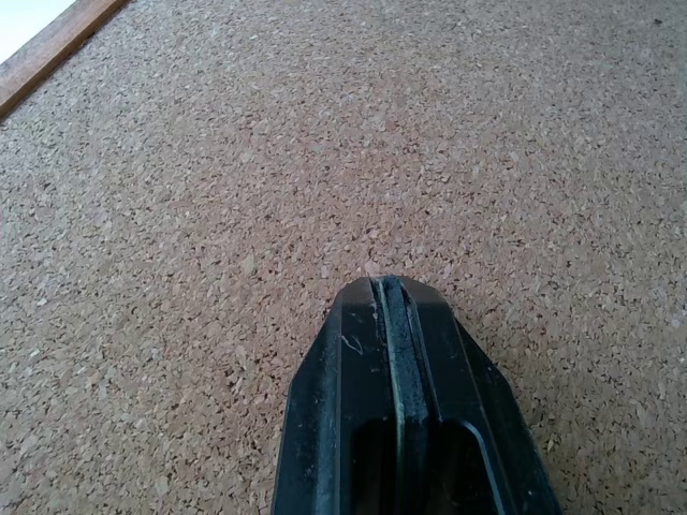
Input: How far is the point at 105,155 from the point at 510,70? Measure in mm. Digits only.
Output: 140
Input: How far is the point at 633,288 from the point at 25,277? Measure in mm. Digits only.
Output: 163
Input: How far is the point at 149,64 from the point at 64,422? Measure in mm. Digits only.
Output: 128
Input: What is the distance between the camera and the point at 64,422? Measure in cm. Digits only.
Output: 9.7
